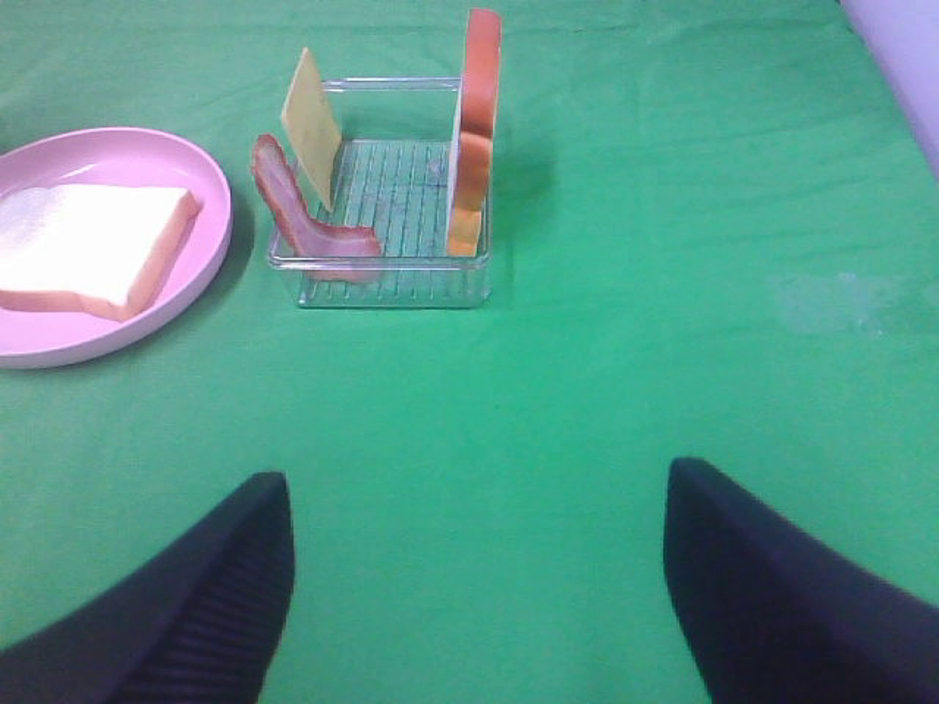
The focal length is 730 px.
Would swinging the camera left bring the bacon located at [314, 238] closer to the middle of the image?
[A] no [B] yes
B

Which word, left or right, makes 'the bacon is not to the ___ of the gripper' false from the camera's view?
[A] right [B] left
B

